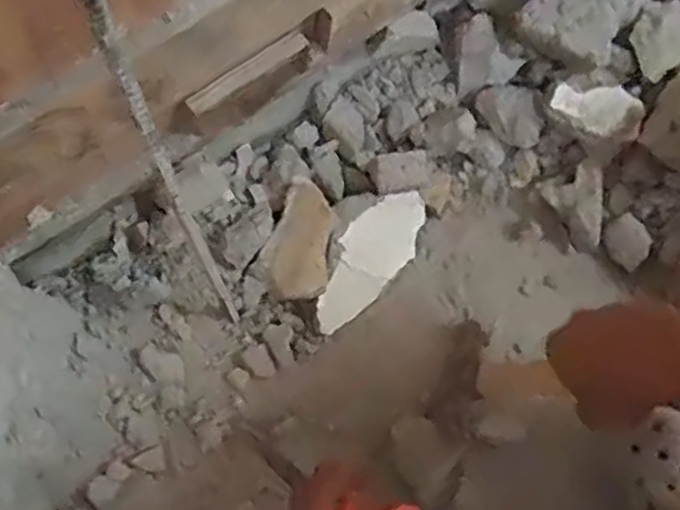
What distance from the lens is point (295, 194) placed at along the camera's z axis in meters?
0.727

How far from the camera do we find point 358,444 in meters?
0.711

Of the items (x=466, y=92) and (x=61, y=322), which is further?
(x=466, y=92)

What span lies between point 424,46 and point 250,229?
319 mm

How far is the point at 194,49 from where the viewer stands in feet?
1.841

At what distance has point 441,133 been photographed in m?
0.802

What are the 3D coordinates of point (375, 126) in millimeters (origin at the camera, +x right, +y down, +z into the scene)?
(40, -146, 820)

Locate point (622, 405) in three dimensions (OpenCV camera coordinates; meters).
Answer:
(0.188, 0.100, 0.495)

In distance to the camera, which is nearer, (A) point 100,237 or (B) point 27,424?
(B) point 27,424

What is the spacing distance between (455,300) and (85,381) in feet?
1.245

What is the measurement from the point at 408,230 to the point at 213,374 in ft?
0.832

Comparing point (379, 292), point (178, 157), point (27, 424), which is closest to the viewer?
point (27, 424)

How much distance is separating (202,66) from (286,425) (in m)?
0.329

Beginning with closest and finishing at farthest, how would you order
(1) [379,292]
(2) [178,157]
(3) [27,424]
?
(3) [27,424]
(2) [178,157]
(1) [379,292]

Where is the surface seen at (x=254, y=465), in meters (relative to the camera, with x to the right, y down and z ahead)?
(-0.083, 0.203, 0.693)

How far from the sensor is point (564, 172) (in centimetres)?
79.3

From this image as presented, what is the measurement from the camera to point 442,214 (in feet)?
2.629

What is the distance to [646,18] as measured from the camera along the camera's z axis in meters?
0.780

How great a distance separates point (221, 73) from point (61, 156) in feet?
0.501

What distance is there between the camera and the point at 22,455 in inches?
21.27

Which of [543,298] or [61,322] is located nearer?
[61,322]

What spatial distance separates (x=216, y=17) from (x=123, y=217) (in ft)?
0.865

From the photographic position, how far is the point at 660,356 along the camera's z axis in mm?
466
